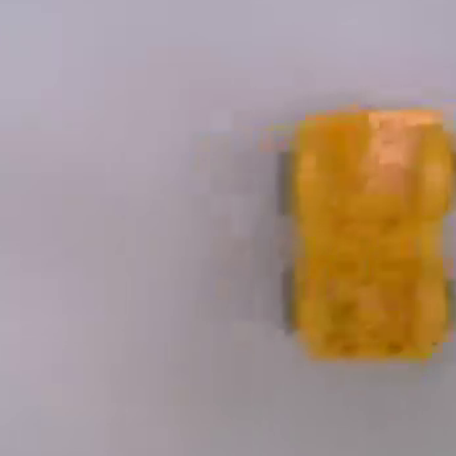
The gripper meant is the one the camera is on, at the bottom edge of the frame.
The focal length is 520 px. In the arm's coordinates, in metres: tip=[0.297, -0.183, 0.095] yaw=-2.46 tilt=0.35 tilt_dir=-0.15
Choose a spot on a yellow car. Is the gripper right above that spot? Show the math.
Yellow car: pixel (372, 234)
Going straight down, the gripper lands at: (294, 286)
Offset right in the image ≈ 0.029 m
Offset up in the image ≈ 0.026 m
Image right, in the arm's axes = (cos(yaw), sin(yaw)) = (cos(-2.46), sin(-2.46)) = (-0.777, -0.630)
Image up, in the arm's axes = (-sin(yaw), cos(yaw)) = (0.630, -0.777)
Move = offset right × image right + offset up × image up = 0.029 × (-0.777, -0.630) + 0.026 × (0.630, -0.777) = (-0.006, -0.038) m
New position = tip + move = (0.297, -0.183) + (-0.006, -0.038) = (0.291, -0.221) m
Distance to move = √((-0.006)² + (-0.038)²) = 0.038 m
Lined up (within 0.02 m)? 0.038 ≥ 0.02, so no
